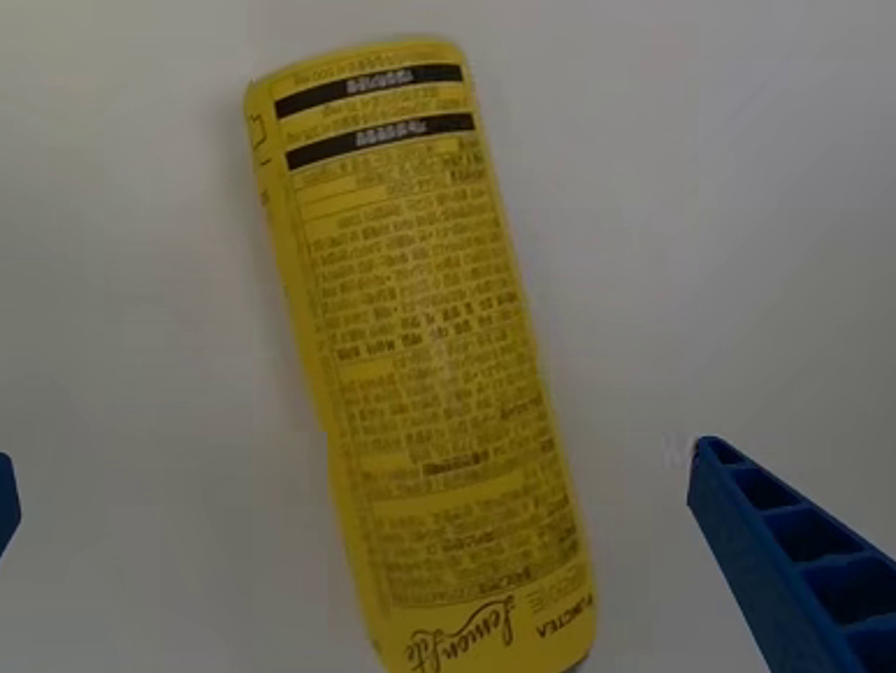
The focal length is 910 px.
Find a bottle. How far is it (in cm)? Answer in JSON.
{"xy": [423, 349], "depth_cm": 21.8}
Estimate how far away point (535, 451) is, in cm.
22.4
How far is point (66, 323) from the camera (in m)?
0.290
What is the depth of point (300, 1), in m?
0.289
